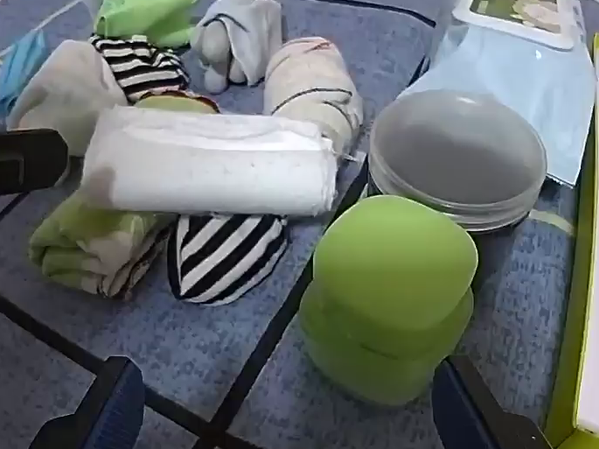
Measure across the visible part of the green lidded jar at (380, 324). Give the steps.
Actual span ≈ 7.0 cm
Edge pixels: (359, 398), (417, 202)
Span in the image = √((417 - 359)² + (398 - 202)²) = 204 px
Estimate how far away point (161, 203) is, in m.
0.210
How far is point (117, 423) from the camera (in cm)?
9.5
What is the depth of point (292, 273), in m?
0.233
